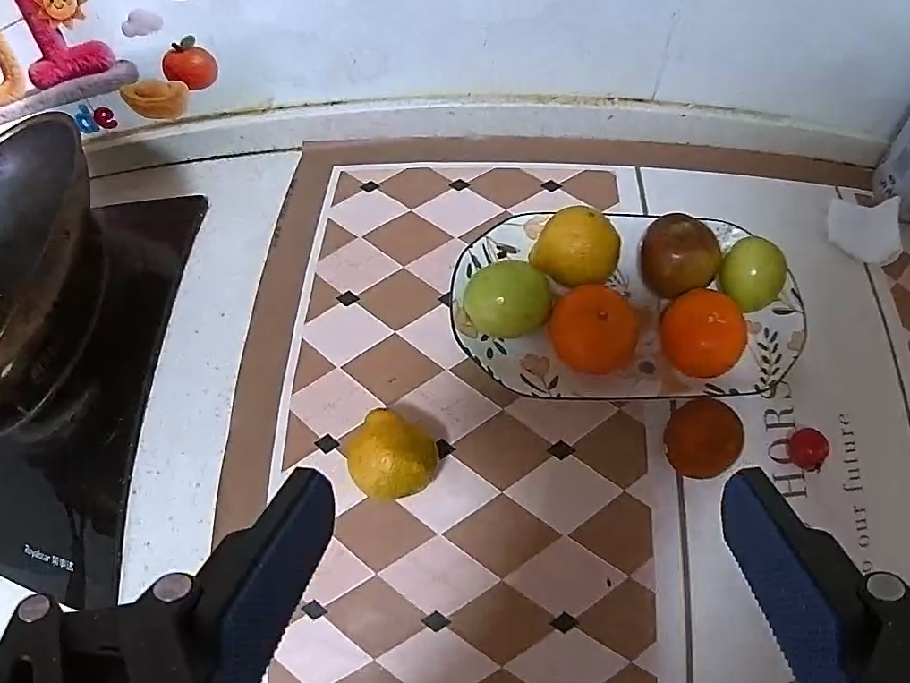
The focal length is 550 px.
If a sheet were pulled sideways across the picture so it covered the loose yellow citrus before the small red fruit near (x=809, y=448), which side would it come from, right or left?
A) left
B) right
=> A) left
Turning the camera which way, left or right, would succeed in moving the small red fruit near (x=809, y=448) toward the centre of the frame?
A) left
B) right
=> B) right
